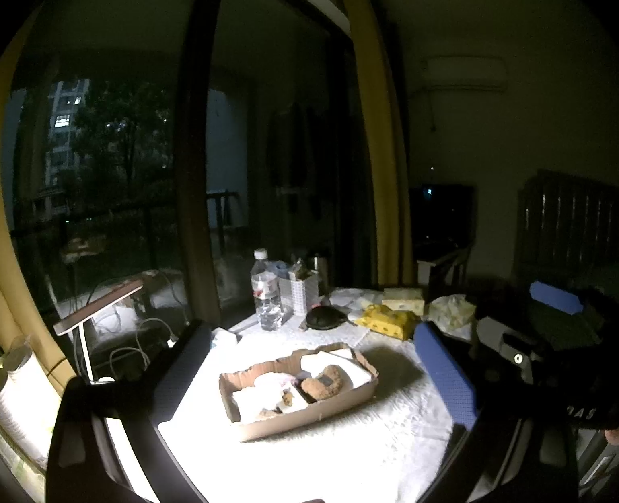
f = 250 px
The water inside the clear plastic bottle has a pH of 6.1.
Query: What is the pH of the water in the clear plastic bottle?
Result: The water in the bottle has a pH of 6.1.
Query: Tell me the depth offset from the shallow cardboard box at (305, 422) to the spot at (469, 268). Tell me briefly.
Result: It's 1.523 metres deeper.
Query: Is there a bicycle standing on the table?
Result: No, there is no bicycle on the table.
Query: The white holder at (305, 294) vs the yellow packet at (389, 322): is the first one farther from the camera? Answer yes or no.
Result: yes
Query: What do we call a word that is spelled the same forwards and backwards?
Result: It is called a palindrome.
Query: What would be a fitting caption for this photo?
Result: A gripper reaches toward an open cardboard box on a brightly lit table in a dark room.
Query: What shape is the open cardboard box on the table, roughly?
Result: It is roughly rectangular.
